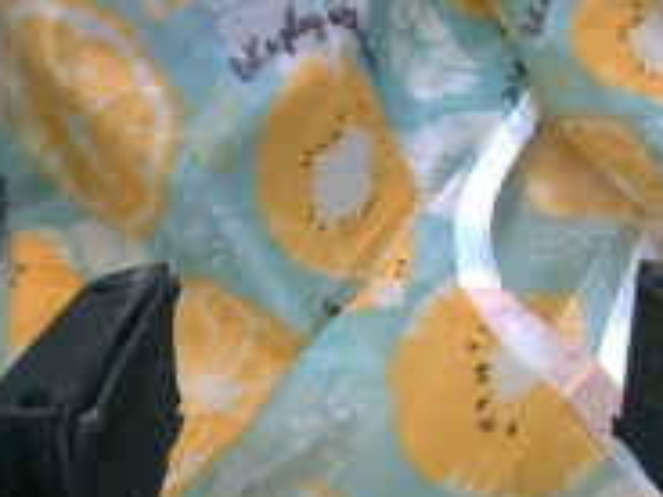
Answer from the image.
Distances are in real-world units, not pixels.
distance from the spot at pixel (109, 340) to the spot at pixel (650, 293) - 6 cm
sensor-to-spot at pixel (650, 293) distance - 9 cm
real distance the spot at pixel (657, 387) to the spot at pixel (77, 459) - 6 cm
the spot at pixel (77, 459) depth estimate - 7 cm
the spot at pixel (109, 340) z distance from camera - 8 cm
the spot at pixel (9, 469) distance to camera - 7 cm
